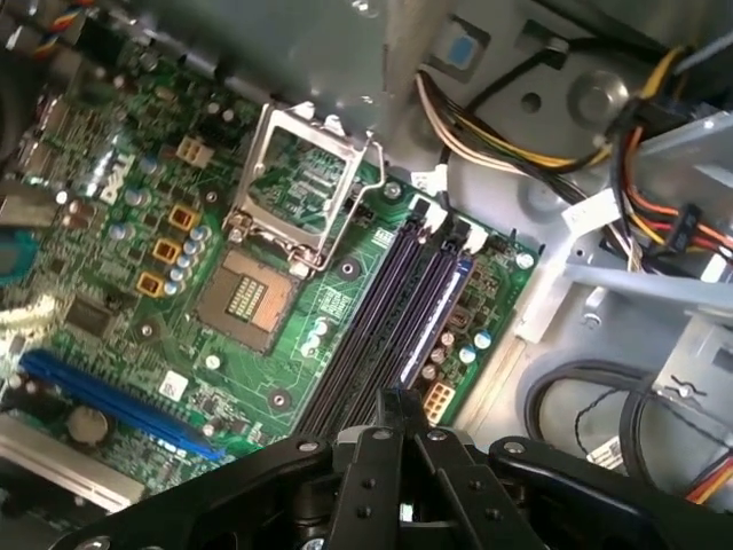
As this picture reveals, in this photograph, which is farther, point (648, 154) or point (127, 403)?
point (127, 403)

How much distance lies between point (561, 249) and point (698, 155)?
0.078 m

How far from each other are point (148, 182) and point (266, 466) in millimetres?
172

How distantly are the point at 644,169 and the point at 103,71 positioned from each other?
0.242 meters

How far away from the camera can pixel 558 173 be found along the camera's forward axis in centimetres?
21.3

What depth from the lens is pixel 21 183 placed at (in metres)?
0.208

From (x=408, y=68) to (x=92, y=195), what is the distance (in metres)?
0.167

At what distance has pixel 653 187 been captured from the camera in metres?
0.192

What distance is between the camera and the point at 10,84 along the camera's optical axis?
0.158 meters

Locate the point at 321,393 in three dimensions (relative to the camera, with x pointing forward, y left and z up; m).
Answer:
(0.222, 0.023, -0.055)

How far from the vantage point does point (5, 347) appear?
0.753ft

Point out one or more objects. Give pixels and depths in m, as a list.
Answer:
- ram (443, 307): 0.201 m
- open CPU socket (246, 300): 0.224 m

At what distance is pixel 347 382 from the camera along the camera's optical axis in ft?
0.728

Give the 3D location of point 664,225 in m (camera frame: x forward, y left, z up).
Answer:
(0.194, -0.129, 0.024)

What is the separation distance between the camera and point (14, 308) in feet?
0.747

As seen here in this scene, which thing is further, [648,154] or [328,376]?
[328,376]

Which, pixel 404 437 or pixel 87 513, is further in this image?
pixel 87 513

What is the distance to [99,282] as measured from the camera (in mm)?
225
